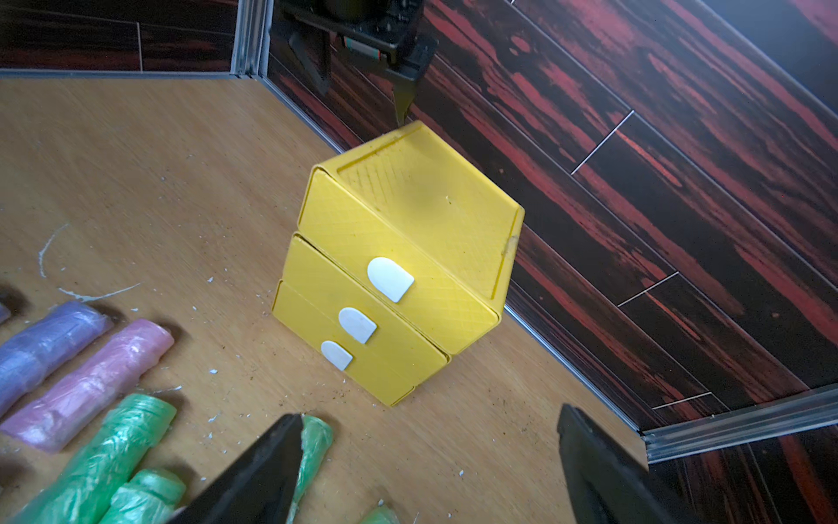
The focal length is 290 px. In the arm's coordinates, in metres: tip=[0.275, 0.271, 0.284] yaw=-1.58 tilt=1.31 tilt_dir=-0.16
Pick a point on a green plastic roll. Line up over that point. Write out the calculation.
Green plastic roll: pixel (144, 503)
Spot straight below the gripper: below the picture
Gap right in the picture ≈ -0.097 m
Gap up in the picture ≈ 0.005 m
Picture right, in the arm's axes = (cos(yaw), sin(yaw)) = (cos(-1.58), sin(-1.58)) = (-0.009, -1.000)
Picture up, in the arm's axes = (-sin(yaw), cos(yaw)) = (1.000, -0.009)
Move = gap right · picture right + gap up · picture up = -0.097 · (-0.009, -1.000) + 0.005 · (1.000, -0.009) = (0.006, 0.097) m
New position = tip + move = (0.275, 0.271) + (0.006, 0.097) = (0.281, 0.368) m
Length of the move = √(0.006² + 0.097²) = 0.097 m
Lined up to begin with (within 0.02 m)? 0.097 ≥ 0.02, so no
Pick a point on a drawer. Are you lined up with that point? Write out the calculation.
Drawer: pixel (341, 226)
Spot straight below the gripper: below the picture
Gap right in the picture ≈ -0.039 m
Gap up in the picture ≈ 0.166 m
Picture right, in the arm's axes = (cos(yaw), sin(yaw)) = (cos(-1.58), sin(-1.58)) = (-0.009, -1.000)
Picture up, in the arm's axes = (-sin(yaw), cos(yaw)) = (1.000, -0.009)
Move = gap right · picture right + gap up · picture up = -0.039 · (-0.009, -1.000) + 0.166 · (1.000, -0.009) = (0.166, 0.038) m
New position = tip + move = (0.275, 0.271) + (0.166, 0.038) = (0.441, 0.309) m
Length of the move = √(0.166² + 0.038²) = 0.170 m
Lined up (within 0.02 m)? 0.170 ≥ 0.02, so no
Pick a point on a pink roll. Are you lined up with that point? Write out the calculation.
Pink roll: pixel (132, 346)
Spot straight below the gripper: below the picture
Gap right in the picture ≈ -0.164 m
Gap up in the picture ≈ 0.102 m
Picture right, in the arm's axes = (cos(yaw), sin(yaw)) = (cos(-1.58), sin(-1.58)) = (-0.009, -1.000)
Picture up, in the arm's axes = (-sin(yaw), cos(yaw)) = (1.000, -0.009)
Move = gap right · picture right + gap up · picture up = -0.164 · (-0.009, -1.000) + 0.102 · (1.000, -0.009) = (0.103, 0.163) m
New position = tip + move = (0.275, 0.271) + (0.103, 0.163) = (0.378, 0.434) m
Length of the move = √(0.103² + 0.163²) = 0.193 m
Lined up (within 0.02 m)? 0.193 ≥ 0.02, so no
